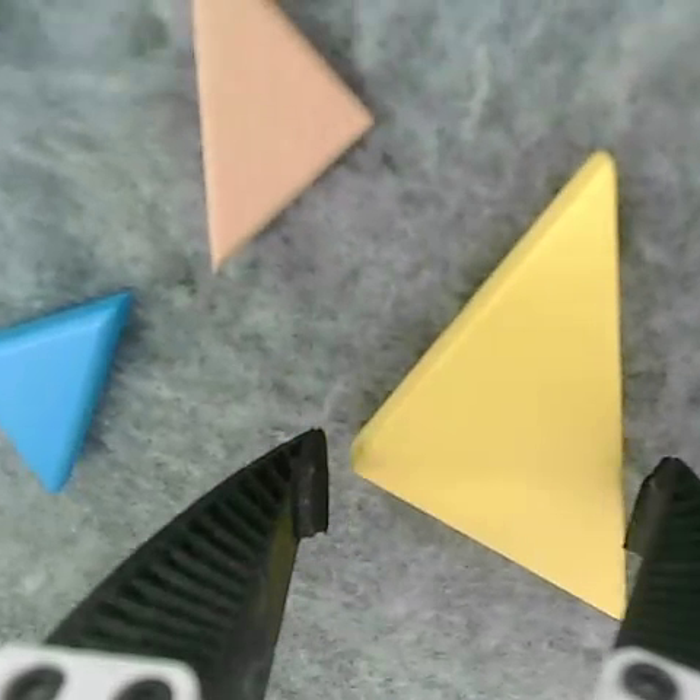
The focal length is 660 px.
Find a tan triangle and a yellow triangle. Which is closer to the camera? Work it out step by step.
Tan triangle: at (261, 117), depth ≈ 10.1 cm
Yellow triangle: at (530, 414), depth ≈ 12.3 cm
Comparison: 10.1 < 12.3
Answer: tan triangle
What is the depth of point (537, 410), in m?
0.12
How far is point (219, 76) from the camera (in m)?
0.10
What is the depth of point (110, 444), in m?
0.14
